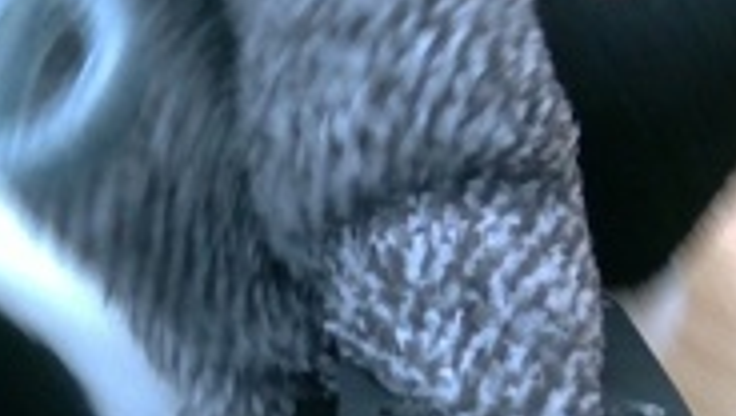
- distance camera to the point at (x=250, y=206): 0.093 meters
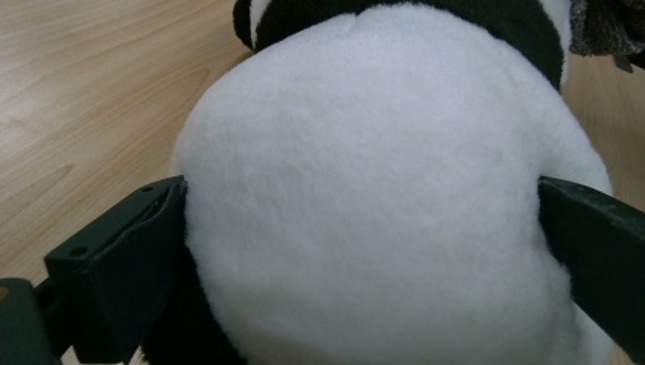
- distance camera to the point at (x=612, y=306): 0.058 meters
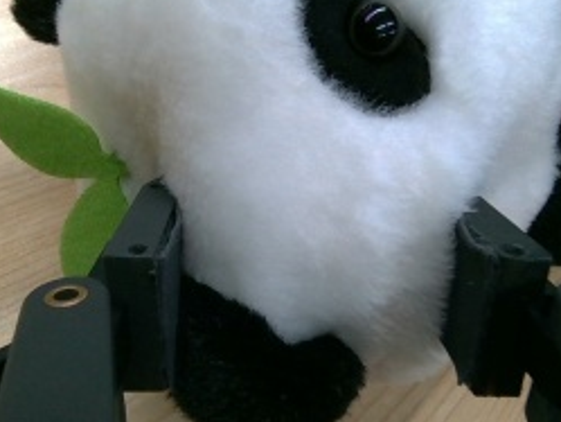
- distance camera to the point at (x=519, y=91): 0.093 meters
